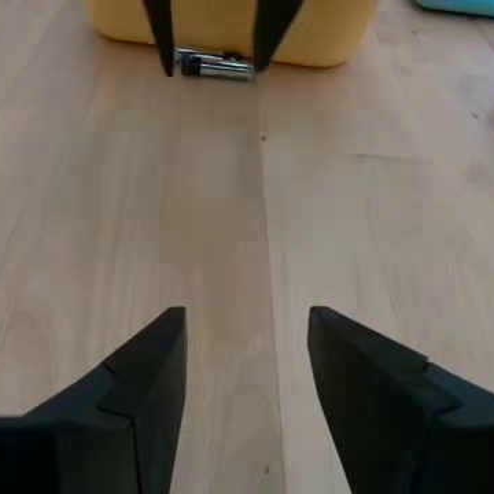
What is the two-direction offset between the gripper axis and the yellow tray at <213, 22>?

left by 0.3 in, up by 3.5 in

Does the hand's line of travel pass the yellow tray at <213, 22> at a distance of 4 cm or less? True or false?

false

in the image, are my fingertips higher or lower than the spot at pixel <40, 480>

higher

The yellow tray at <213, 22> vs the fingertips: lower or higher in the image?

higher

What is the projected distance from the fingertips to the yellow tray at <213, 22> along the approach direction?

about 7.7 in

